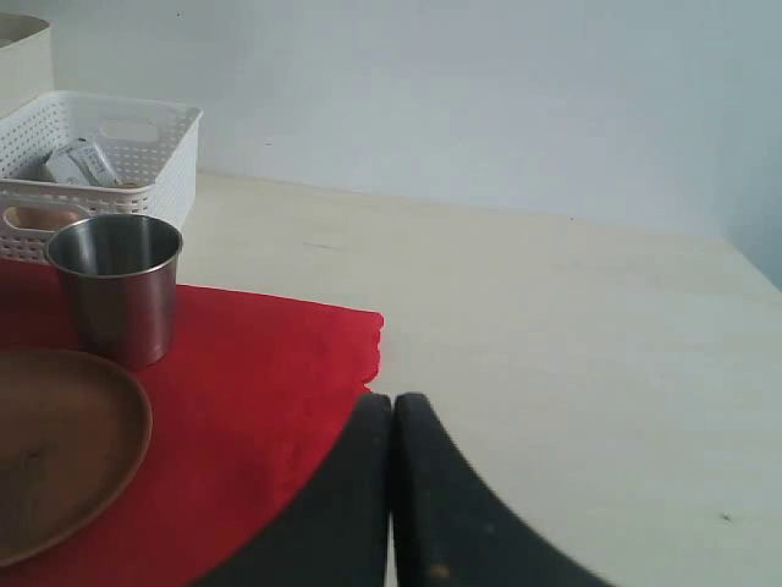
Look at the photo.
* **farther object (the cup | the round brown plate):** The cup.
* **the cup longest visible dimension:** 3.7 inches.
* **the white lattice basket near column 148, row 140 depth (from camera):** 24.2 inches.
